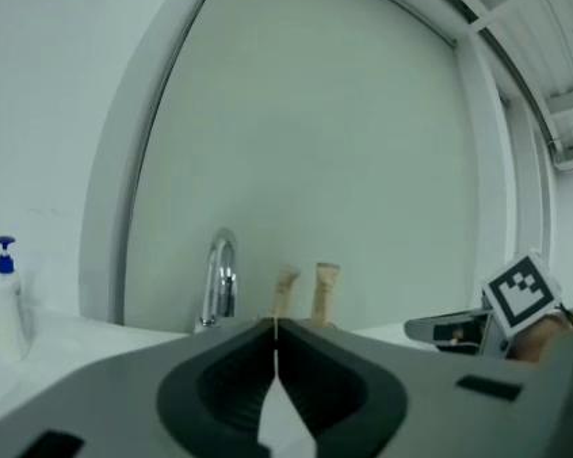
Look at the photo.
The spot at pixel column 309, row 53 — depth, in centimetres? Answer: Roughly 58.2 centimeters.
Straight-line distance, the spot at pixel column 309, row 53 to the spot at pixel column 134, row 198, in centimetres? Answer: Around 73.3 centimeters.
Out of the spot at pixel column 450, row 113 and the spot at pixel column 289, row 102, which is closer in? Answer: I'd say the spot at pixel column 289, row 102.
